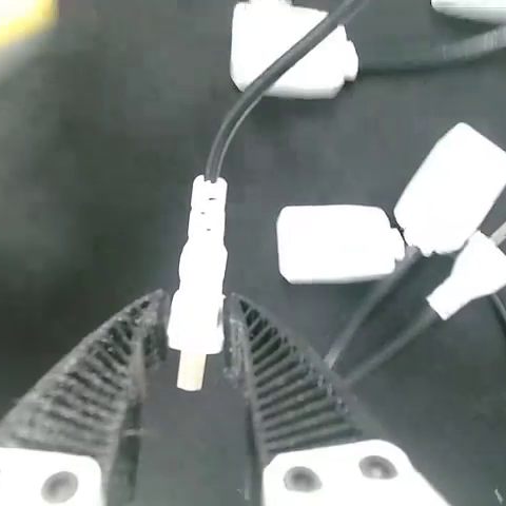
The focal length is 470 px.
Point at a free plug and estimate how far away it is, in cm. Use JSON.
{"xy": [481, 269], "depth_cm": 21.4}
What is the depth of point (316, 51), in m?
0.219
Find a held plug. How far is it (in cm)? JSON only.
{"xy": [197, 300], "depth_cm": 12.6}
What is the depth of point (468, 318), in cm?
23.0
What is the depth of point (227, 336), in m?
0.121
